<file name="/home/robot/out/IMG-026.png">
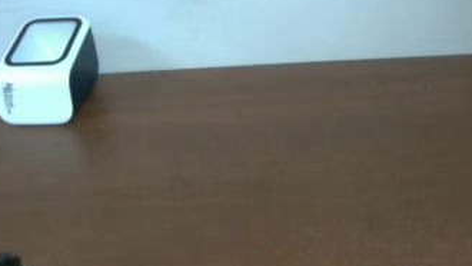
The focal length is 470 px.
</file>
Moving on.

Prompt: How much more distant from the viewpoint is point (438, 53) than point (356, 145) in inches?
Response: 6.7

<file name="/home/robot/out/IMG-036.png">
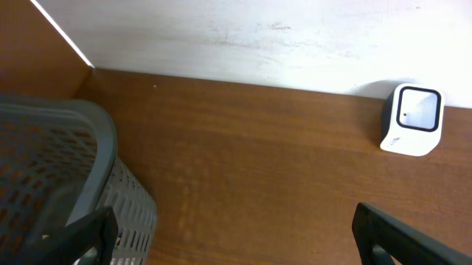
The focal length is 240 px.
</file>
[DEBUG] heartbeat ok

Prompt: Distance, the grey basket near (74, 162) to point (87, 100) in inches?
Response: 11.6

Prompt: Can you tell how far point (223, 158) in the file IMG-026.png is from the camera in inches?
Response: 17.6

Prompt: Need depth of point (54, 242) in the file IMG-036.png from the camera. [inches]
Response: 2.6

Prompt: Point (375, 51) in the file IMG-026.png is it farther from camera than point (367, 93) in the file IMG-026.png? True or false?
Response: True.

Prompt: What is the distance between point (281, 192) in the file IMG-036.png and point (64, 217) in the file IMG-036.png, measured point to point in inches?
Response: 16.5

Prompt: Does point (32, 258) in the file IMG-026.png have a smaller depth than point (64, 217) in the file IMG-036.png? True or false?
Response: True.

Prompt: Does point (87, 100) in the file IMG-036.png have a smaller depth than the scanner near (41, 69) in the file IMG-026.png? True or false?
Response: False.

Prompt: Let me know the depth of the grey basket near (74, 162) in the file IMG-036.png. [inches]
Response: 15.7

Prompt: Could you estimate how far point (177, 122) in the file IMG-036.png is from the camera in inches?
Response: 22.7

